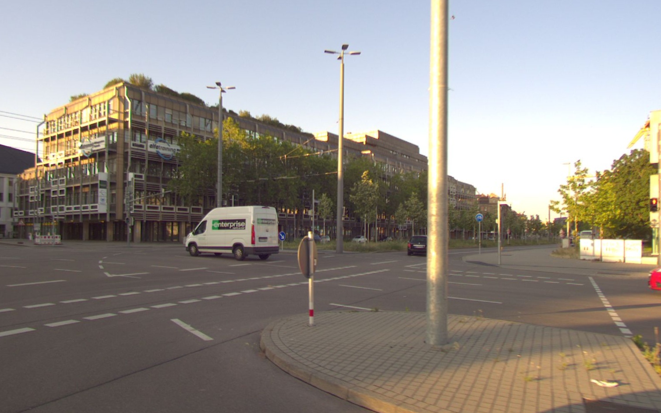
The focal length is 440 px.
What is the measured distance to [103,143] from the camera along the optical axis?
55256 millimetres

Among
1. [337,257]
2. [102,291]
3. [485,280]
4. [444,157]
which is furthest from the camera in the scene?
[337,257]

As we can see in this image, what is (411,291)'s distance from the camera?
12866 millimetres

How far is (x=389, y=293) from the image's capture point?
12144 mm

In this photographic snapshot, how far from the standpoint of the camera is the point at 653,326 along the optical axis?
810 centimetres

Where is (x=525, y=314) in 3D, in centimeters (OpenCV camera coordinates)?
(394, 214, 920)

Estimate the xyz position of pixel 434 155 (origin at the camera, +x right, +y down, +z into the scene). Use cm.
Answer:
(122, -58, 534)

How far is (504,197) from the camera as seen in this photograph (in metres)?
25.8

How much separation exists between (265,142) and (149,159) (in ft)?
56.3

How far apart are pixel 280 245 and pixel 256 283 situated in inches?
319

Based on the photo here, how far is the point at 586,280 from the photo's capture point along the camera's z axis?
63.2 feet

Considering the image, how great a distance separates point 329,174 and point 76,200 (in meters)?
39.1

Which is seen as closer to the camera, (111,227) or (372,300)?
(372,300)

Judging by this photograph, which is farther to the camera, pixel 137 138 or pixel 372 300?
pixel 137 138

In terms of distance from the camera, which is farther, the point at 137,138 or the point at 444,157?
the point at 137,138

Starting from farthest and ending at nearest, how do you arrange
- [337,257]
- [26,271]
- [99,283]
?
[337,257]
[26,271]
[99,283]

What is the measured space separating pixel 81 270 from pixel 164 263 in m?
4.65

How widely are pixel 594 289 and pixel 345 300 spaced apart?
947 cm

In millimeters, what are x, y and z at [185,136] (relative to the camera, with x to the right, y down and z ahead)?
(-19295, -9014, 56807)

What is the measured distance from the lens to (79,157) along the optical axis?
5923 cm

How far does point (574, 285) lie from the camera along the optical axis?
16.5 metres

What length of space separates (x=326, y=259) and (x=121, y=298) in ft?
60.4

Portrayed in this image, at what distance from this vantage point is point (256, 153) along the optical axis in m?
62.1
